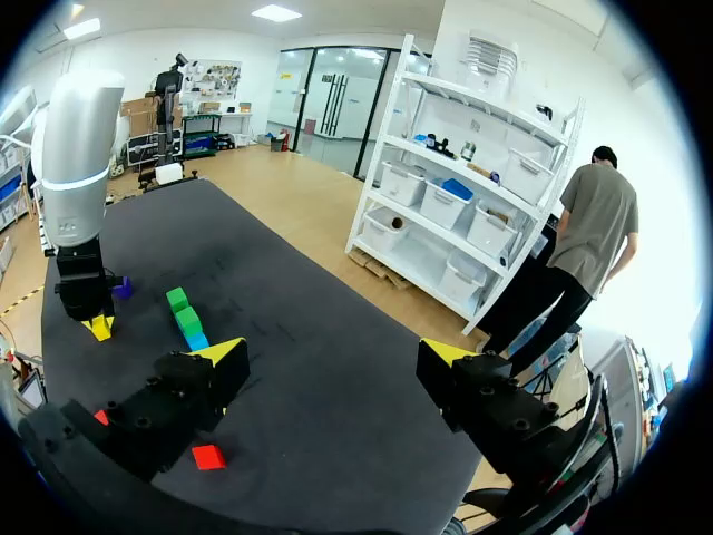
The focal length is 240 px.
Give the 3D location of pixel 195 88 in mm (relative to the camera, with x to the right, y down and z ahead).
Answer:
(-2586, -3036, 2723)

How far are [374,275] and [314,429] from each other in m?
1.518

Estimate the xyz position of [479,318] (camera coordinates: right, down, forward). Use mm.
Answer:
(923, 391, 1349)

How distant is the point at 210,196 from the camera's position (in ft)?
2.266

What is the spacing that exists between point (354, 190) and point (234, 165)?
1815 mm

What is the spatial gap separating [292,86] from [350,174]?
2.145m

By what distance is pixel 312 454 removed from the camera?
0.230 m

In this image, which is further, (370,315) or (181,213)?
(181,213)

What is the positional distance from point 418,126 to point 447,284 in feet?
4.038

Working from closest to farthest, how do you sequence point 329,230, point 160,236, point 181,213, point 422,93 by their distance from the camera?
point 160,236
point 181,213
point 422,93
point 329,230

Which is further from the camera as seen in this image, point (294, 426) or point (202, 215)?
point (202, 215)

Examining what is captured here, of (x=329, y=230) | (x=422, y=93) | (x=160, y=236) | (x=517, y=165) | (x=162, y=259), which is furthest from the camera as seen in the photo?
(x=329, y=230)

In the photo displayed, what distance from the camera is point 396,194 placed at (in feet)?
4.860

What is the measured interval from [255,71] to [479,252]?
4739mm

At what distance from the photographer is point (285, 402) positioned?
0.931 ft

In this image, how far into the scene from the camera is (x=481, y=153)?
1.362 metres

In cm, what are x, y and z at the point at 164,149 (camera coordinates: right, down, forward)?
(-202.8, -126.0, 190.7)

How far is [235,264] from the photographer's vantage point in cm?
48.0

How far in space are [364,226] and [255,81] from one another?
4017mm

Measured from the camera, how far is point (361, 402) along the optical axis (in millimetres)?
309

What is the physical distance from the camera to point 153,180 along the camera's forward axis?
6.443 feet

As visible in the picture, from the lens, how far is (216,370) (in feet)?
0.248
